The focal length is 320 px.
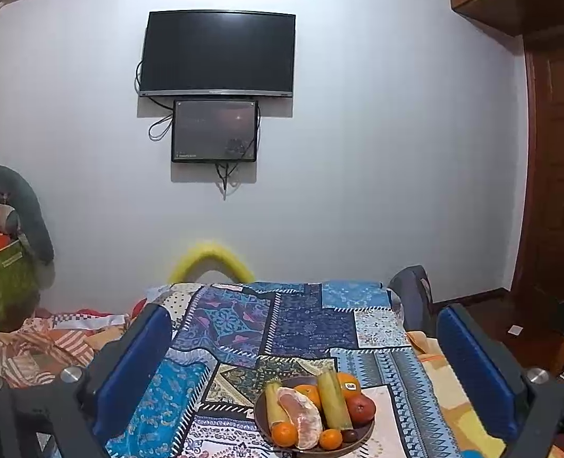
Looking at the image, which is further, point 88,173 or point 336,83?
point 336,83

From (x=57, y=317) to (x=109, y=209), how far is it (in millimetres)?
681

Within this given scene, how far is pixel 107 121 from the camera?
1344 mm

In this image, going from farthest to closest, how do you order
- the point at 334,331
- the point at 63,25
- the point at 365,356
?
1. the point at 63,25
2. the point at 334,331
3. the point at 365,356

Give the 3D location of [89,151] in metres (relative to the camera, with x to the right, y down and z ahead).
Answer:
(-0.956, -0.368, 1.354)

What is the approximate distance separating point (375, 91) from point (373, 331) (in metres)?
1.303

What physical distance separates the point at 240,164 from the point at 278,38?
0.641 meters

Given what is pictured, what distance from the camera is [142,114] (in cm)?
137.3

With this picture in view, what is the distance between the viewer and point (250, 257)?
1.623m

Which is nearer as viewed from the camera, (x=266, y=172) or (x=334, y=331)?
(x=334, y=331)

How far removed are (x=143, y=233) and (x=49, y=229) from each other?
21.96 inches

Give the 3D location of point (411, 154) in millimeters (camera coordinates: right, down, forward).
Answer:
(715, -414, 1662)

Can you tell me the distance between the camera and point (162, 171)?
1.451m

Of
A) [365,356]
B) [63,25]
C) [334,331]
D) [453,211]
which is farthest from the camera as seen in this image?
[453,211]

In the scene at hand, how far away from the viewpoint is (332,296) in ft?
2.824

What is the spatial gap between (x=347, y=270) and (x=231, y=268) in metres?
0.627

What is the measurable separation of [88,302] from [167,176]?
2.717 ft

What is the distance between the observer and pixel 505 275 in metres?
2.023

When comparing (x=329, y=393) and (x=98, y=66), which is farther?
(x=98, y=66)

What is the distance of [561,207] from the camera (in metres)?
1.505

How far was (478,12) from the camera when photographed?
1.443m

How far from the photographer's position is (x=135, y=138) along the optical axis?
1393 mm

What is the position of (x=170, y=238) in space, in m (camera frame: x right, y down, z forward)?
(-0.548, 0.048, 1.525)
